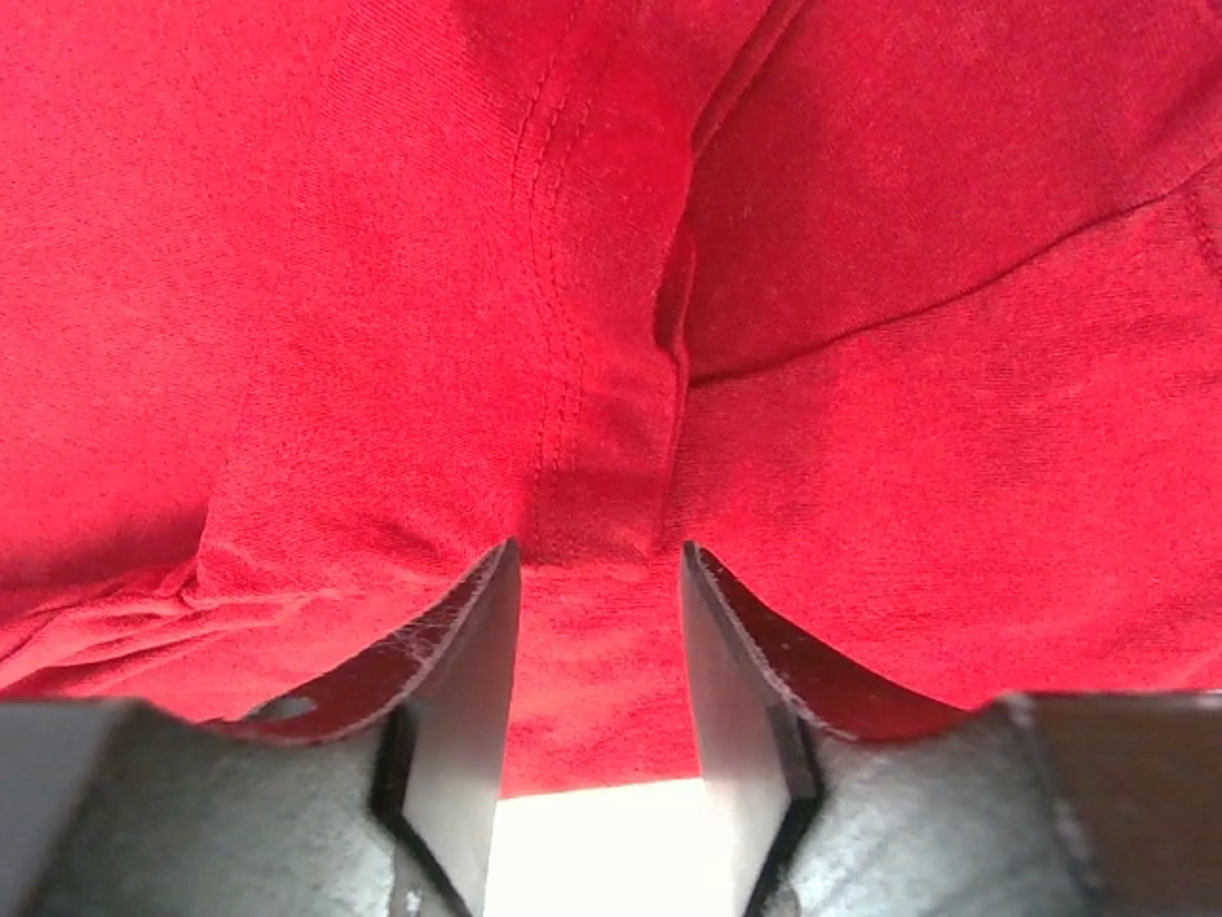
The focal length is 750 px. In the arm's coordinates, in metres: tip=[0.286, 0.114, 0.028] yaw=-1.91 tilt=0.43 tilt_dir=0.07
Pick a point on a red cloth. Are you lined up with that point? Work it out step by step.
Red cloth: pixel (833, 291)
Spot straight below the gripper: (604, 545)
Gap right in the image ≈ 0.040 m
Gap up in the image ≈ 0.054 m
Image right, in the arm's axes = (cos(yaw), sin(yaw)) = (cos(-1.91), sin(-1.91)) = (-0.333, -0.943)
Image up, in the arm's axes = (-sin(yaw), cos(yaw)) = (0.943, -0.333)
Move = gap right · image right + gap up · image up = 0.040 · (-0.333, -0.943) + 0.054 · (0.943, -0.333) = (0.038, -0.056) m
Target = tip + move = (0.286, 0.114) + (0.038, -0.056) = (0.324, 0.058) m
Length of the move = √(0.038² + (-0.056)²) = 0.068 m
Lined up (within 0.02 m)? 0.068 ≥ 0.02, so no
